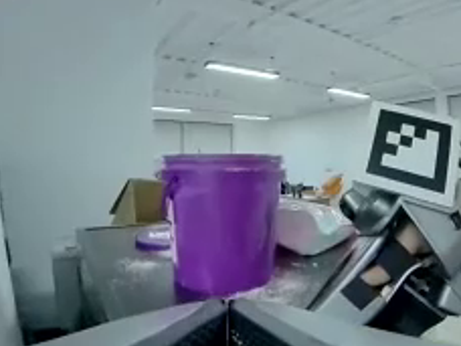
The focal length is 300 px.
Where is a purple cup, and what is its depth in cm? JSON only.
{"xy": [225, 221], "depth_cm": 34.1}
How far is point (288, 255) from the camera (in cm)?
49.8
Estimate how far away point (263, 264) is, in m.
0.368
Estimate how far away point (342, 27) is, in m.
3.382
